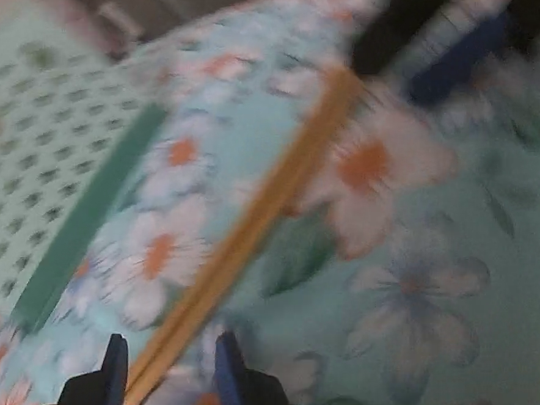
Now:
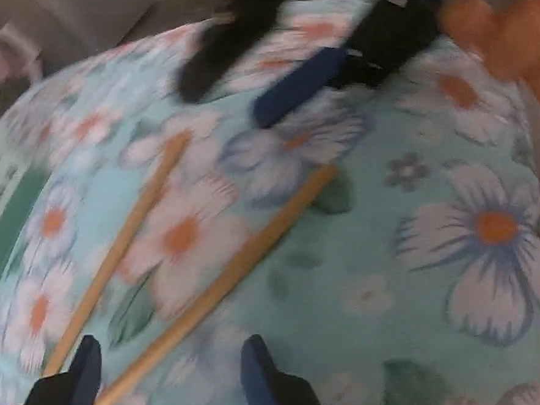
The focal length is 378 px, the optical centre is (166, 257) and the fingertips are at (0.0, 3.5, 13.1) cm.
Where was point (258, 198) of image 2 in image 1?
[454, 128]
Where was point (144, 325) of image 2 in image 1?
[316, 268]
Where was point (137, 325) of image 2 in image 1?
[305, 269]
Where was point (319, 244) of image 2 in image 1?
[534, 177]
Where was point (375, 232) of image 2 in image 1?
out of view
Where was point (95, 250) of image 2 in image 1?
[242, 181]
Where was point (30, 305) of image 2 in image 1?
[145, 246]
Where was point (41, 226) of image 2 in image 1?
[167, 158]
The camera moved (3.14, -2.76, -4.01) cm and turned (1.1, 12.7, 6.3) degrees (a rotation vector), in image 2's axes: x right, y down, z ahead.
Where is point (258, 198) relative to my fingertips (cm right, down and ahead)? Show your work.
Same point in image 1: (454, 128)
Lens distortion: too large to triangulate
Estimated depth ≈ 15.5 cm
Right of the camera ≈ 3.9 cm
Down from the camera ≈ -2.5 cm
From the fingertips = (right, down, depth) − fingertips = (3.9, -2.5, 15.5) − (0.0, 3.5, 13.1) = (3.9, -6.0, 2.4) cm
Between the fingers? no
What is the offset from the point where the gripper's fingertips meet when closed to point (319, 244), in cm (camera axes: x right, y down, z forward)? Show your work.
Same point in image 1: (534, 177)
Lens distortion: too large to triangulate
Estimated depth ≈ 12.9 cm
Right of the camera ≈ 5.5 cm
Down from the camera ≈ -0.5 cm
From the fingertips = (right, down, depth) − fingertips = (5.5, -0.5, 12.9) − (0.0, 3.5, 13.1) = (5.5, -4.0, -0.2) cm
Between the fingers? no
